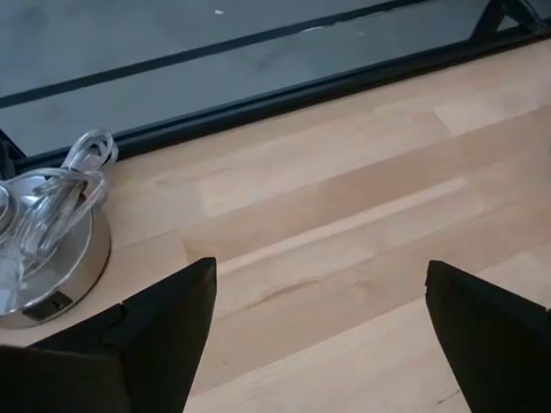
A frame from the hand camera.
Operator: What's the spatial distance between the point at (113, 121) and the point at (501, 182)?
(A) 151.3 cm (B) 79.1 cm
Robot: A
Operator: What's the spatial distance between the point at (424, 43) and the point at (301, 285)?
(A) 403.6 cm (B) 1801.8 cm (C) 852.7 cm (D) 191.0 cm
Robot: D
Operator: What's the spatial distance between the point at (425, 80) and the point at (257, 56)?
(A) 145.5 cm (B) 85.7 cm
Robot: A
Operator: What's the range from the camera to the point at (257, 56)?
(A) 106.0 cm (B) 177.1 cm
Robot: B
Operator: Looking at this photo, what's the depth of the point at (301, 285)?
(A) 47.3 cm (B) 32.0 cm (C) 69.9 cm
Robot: B
